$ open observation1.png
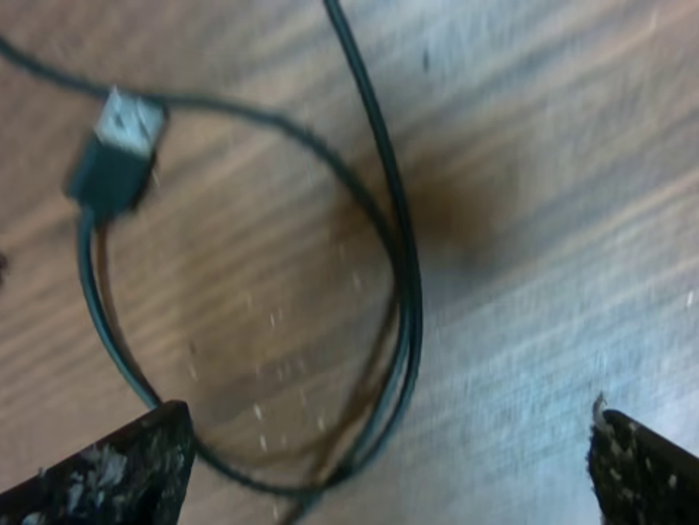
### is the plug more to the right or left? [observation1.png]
Left.

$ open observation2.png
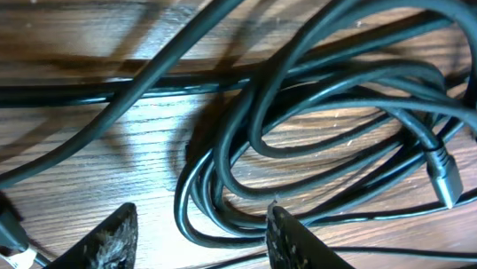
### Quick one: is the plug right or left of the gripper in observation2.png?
Right.

